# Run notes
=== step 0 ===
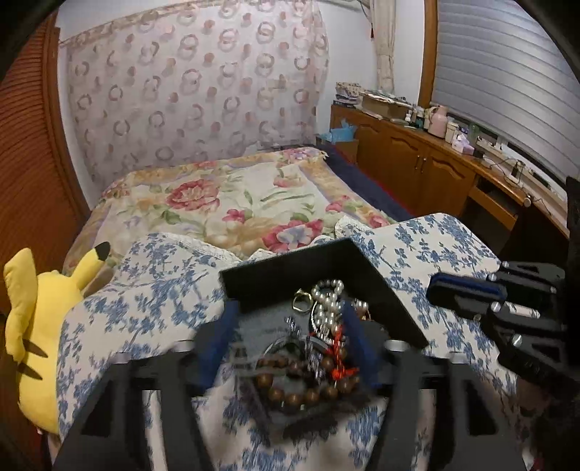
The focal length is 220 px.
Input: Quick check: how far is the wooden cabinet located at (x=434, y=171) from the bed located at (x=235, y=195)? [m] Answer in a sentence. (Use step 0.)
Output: Between the wooden cabinet located at (x=434, y=171) and the bed located at (x=235, y=195), the distance is 1.193 meters.
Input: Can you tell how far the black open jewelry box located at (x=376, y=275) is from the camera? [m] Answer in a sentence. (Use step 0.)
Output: The black open jewelry box located at (x=376, y=275) is at a depth of 0.185 meters.
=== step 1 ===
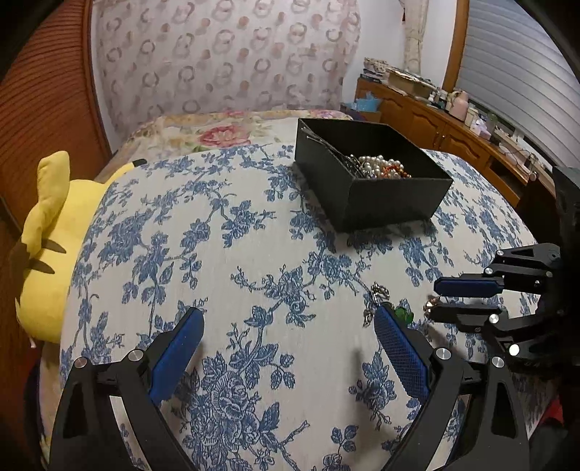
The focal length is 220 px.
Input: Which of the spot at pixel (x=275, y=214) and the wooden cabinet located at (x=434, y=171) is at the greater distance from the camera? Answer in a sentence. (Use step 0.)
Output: Between the spot at pixel (x=275, y=214) and the wooden cabinet located at (x=434, y=171), the one lying at greater depth is the wooden cabinet located at (x=434, y=171).
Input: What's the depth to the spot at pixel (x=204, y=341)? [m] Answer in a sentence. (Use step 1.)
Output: Looking through the camera, the spot at pixel (x=204, y=341) is about 0.125 meters away.
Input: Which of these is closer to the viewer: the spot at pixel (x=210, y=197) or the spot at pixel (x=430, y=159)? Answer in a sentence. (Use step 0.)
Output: Comparing how far the spot at pixel (x=210, y=197) and the spot at pixel (x=430, y=159) are from the camera, the nearer is the spot at pixel (x=210, y=197).
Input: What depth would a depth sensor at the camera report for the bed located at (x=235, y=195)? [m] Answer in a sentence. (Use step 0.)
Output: The distance between the lens and the bed located at (x=235, y=195) is 0.926 meters.
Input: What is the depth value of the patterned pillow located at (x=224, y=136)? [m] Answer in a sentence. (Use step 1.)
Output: In camera coordinates, the patterned pillow located at (x=224, y=136) has a depth of 0.951 meters.
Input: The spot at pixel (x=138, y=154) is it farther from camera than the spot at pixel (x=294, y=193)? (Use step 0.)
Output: Yes
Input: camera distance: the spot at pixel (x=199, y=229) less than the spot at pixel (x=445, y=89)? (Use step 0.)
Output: Yes
